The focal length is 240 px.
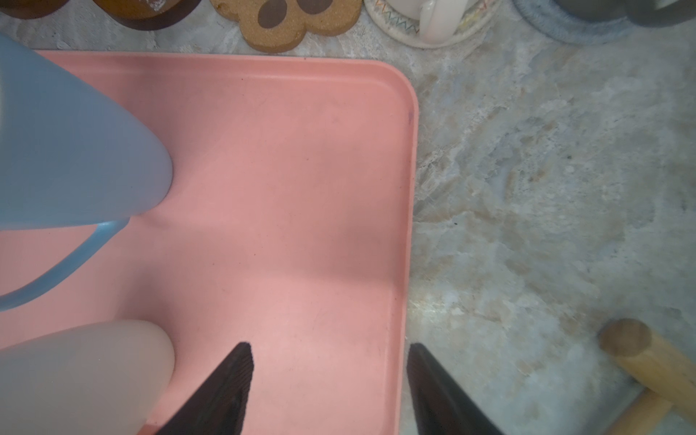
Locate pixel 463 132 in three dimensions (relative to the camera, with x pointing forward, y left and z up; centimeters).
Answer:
(18.0, -9.7, 5.9)

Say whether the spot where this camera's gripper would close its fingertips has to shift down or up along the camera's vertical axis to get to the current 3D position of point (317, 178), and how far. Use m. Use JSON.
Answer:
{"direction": "up", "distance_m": 0.078}

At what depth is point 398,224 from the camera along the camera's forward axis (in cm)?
17.8

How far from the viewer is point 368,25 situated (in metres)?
0.189

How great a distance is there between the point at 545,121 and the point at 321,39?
6.94 inches

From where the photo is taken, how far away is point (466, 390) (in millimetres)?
174

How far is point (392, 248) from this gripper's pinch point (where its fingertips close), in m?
0.099

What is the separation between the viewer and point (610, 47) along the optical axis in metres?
0.174

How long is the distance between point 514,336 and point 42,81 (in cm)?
29.6

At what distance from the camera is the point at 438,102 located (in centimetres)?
18.2

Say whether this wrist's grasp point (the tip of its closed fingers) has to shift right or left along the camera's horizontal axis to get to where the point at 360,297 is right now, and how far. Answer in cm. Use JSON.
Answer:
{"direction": "right", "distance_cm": 2.0}

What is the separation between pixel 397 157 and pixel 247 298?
5.89 inches

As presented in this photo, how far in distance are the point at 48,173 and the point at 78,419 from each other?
0.349ft

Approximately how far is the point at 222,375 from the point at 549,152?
0.233 meters

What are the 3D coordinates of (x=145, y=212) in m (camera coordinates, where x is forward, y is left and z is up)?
(0.194, 0.148, 0.004)

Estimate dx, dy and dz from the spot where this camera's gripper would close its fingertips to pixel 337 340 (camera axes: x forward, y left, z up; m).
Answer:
(0.084, -0.003, -0.034)

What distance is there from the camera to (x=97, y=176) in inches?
5.08

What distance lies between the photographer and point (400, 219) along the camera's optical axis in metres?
0.177

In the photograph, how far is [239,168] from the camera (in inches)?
7.45

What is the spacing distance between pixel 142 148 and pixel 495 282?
256 millimetres

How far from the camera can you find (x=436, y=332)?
17.6 centimetres

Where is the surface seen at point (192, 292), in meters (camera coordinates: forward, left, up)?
(0.189, 0.108, -0.054)
